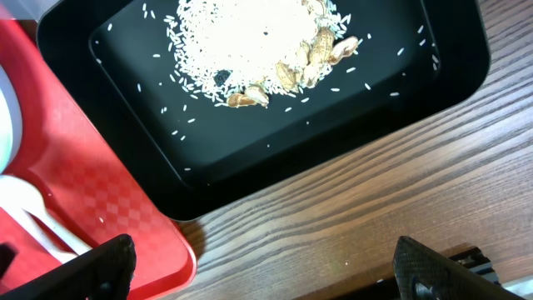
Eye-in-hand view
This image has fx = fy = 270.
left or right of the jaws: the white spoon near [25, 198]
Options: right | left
left
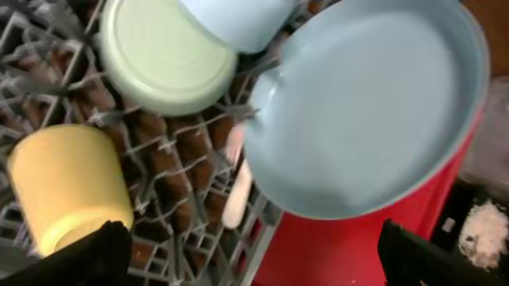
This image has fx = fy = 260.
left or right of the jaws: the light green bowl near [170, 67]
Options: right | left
left
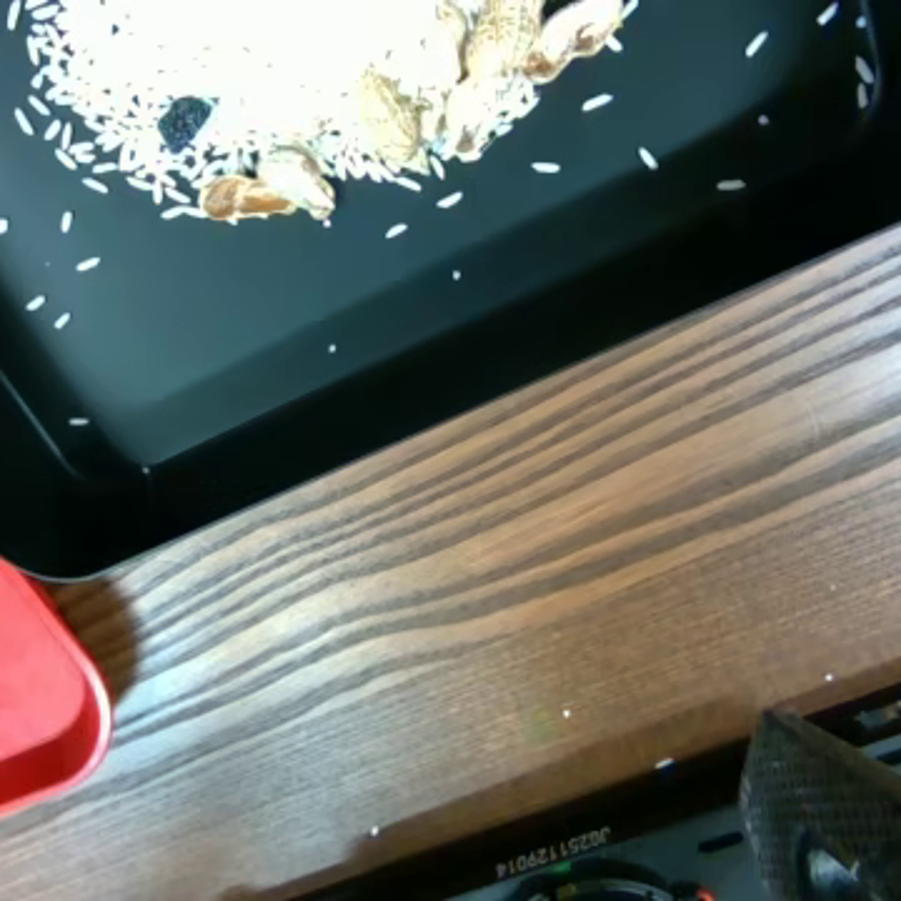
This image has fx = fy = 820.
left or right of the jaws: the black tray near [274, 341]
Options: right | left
left
